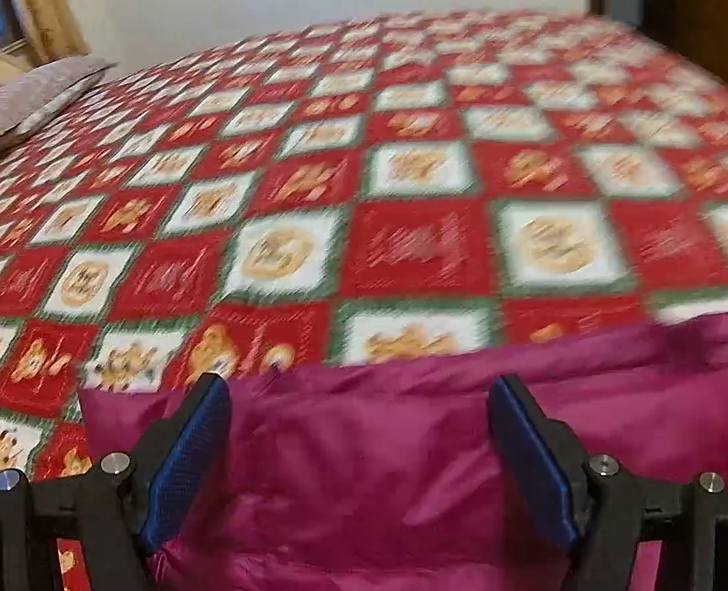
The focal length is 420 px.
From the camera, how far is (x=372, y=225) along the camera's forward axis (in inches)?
10.35

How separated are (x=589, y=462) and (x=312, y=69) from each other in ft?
1.927

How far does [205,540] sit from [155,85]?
79.9cm

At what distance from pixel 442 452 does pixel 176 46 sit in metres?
1.990

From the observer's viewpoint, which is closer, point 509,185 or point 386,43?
point 509,185

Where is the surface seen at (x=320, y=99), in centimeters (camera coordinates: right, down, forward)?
(-4.8, -21.9, 43.3)

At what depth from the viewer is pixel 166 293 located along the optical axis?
24.7 cm

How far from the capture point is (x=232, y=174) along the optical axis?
339 mm

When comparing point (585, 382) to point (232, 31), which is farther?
point (232, 31)

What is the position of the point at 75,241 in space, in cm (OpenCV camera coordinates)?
(-26.0, -4.5, 31.1)

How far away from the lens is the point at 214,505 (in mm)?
121

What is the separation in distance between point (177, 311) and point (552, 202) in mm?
249

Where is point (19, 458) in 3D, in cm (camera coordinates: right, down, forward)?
(-19.9, 10.0, 16.9)

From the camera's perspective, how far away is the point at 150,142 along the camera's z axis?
43.2 centimetres

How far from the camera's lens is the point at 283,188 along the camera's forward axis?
30.8 centimetres

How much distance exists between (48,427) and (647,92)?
65.6 cm

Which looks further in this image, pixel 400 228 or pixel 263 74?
pixel 263 74

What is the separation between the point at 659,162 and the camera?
0.279 meters

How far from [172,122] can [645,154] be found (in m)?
0.534

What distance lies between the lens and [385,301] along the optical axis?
0.711 ft

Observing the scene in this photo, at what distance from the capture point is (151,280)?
0.258 m

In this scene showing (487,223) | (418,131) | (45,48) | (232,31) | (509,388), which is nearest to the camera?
(509,388)

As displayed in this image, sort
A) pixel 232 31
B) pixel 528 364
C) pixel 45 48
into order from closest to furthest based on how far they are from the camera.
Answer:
pixel 528 364
pixel 45 48
pixel 232 31
